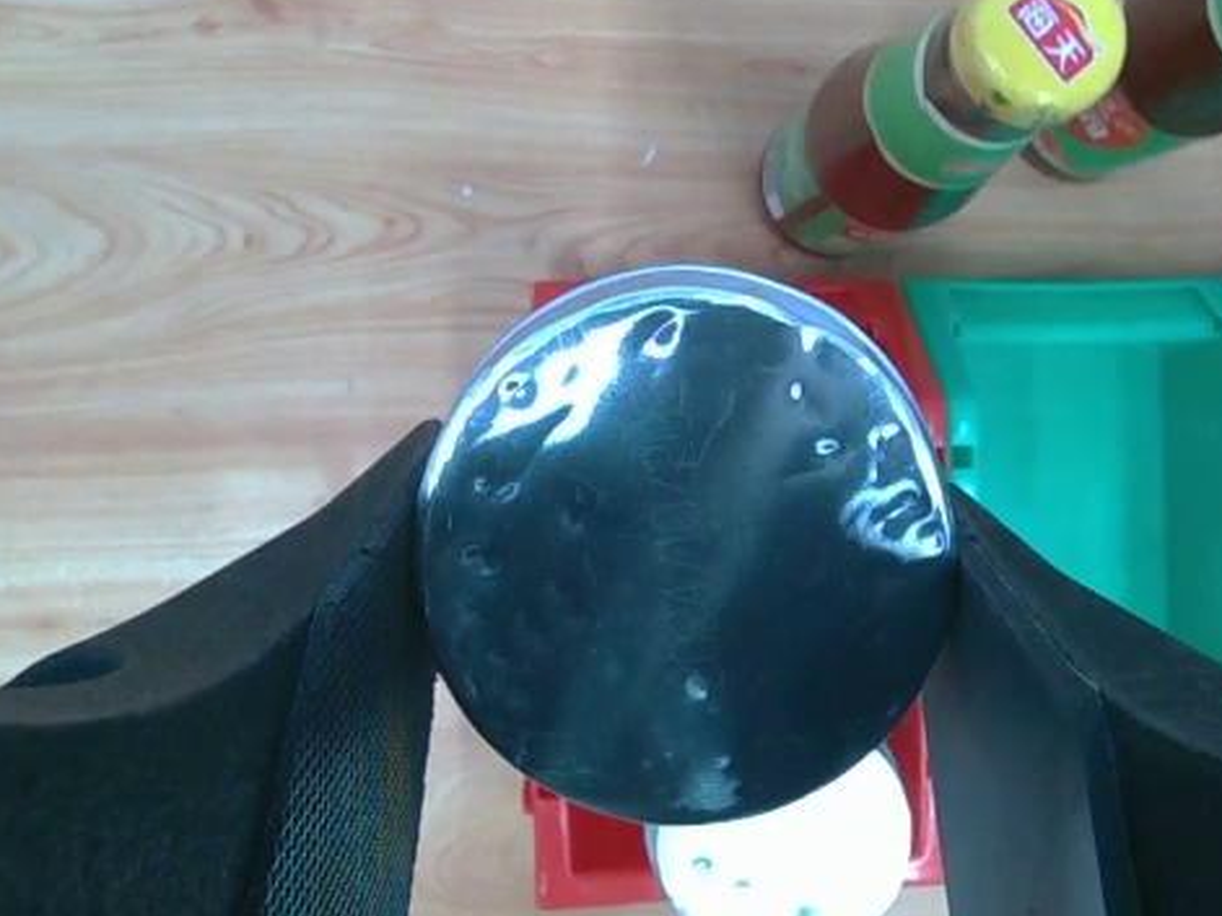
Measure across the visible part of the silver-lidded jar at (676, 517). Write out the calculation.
Real size ≈ 5.7 cm
Edge pixels: (616, 276), (750, 812)
Size in pixels = √((750 − 616)² + (812 − 276)²) = 552 px
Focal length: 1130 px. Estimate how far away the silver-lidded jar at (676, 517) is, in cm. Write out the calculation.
Distance from the camera = focal length × real size / size in pixels = 1130 × 5.7 / 552 = 11.7 cm
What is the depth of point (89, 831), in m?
0.05
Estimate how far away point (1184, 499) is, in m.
0.40
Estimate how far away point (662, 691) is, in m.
0.11
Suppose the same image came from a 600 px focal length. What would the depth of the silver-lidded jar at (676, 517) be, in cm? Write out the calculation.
Distance from the camera = focal length × real size / size in pixels = 600 × 5.7 / 552 = 6.2 cm
